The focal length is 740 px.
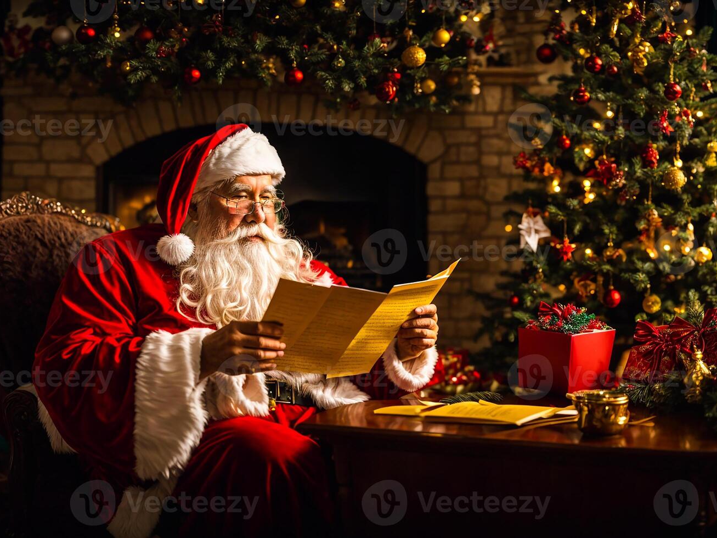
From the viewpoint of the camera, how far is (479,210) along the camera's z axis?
4.58 metres

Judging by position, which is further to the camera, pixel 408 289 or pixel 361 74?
pixel 361 74

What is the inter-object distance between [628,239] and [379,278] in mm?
1647

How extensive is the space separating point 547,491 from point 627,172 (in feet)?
7.21

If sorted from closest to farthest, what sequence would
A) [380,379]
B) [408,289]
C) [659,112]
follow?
[408,289]
[380,379]
[659,112]

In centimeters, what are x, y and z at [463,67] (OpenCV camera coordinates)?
(61, -117, 433)

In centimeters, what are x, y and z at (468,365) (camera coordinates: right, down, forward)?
(61, 53, 412)

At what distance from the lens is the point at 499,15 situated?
4523 mm

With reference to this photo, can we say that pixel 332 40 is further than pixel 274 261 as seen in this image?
Yes

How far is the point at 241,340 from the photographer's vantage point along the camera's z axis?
68.9 inches

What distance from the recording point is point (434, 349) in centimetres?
232

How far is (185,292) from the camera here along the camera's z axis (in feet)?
7.47

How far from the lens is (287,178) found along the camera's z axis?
4.74 metres

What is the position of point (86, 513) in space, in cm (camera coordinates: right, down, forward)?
(-74, 66, 200)

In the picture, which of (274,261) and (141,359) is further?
(274,261)

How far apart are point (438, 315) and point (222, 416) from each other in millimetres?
2820

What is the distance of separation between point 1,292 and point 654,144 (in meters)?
2.73

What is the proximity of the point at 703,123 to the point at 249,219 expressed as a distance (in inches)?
89.3

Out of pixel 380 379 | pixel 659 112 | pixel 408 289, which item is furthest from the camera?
pixel 659 112

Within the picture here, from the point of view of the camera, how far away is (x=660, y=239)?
3.46 meters

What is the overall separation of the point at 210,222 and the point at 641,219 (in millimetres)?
1981

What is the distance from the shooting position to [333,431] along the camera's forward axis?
1622mm

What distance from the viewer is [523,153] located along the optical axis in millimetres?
3635
